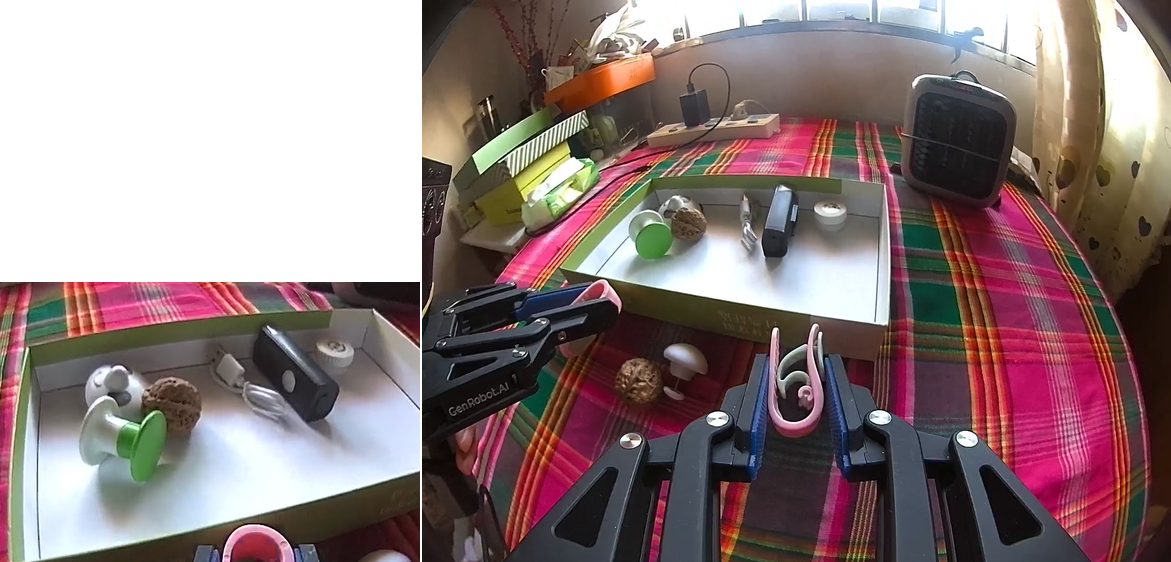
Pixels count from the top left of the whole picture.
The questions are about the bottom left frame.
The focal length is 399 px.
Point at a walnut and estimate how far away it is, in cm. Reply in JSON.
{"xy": [171, 405], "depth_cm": 19.0}
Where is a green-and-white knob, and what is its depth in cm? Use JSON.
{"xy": [125, 437], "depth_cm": 17.0}
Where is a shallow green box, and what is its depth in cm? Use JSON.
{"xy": [190, 327], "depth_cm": 23.2}
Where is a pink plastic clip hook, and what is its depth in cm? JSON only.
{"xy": [254, 531], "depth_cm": 11.6}
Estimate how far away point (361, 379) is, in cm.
26.5
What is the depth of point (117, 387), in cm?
19.9
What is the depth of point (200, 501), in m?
0.18
